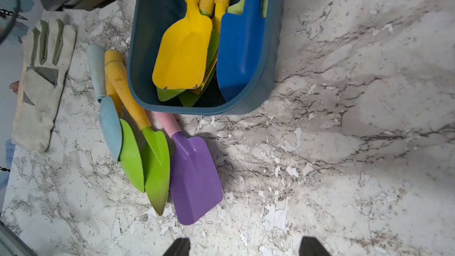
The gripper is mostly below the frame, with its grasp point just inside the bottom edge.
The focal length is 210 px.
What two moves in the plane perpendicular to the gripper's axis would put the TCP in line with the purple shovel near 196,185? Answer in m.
Left 0.052 m, down 0.070 m.
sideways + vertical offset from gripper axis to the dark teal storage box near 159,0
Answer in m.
Left 0.099 m, up 0.113 m.
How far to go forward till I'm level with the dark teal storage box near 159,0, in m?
About 0.230 m.
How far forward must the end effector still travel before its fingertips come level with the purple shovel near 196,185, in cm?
Approximately 13.0 cm.
